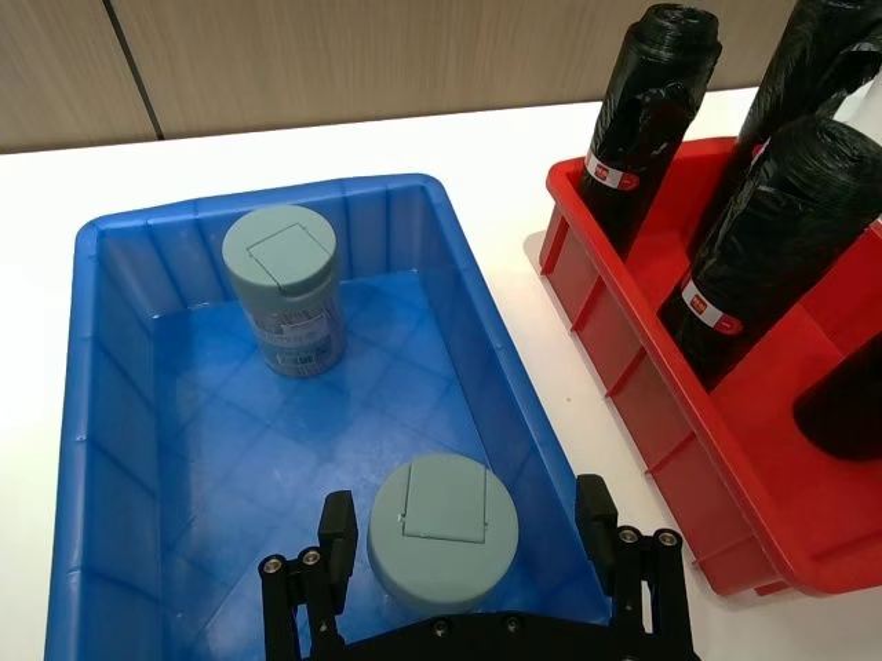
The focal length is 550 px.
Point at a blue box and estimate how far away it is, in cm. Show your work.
Pixel: (124, 455)
Opposite edges: (61, 447), (534, 393)
Size in pixels = √((534 − 61)² + (447 − 393)²) = 476 px
True size ≈ 17.4 cm
Distance = focal length × true size ÷ size in pixels = 550 × 17.4 ÷ 476 = 20.1 cm
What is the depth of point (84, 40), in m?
0.325
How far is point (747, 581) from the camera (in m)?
0.227
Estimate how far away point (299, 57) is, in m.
0.373
